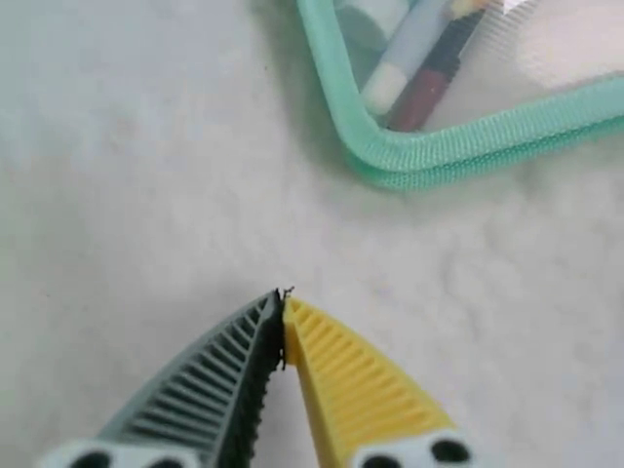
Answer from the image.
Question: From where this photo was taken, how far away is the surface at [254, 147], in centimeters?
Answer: Maybe 15.4 cm.

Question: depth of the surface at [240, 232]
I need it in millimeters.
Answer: Estimated at 150 mm.

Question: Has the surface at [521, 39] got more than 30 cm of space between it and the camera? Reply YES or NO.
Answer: NO.

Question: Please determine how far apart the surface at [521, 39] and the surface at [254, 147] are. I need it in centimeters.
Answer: ~9.5 cm

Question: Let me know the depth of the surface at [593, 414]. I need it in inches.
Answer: Looks like 5.1 in.

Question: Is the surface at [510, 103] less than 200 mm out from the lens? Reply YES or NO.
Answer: YES.

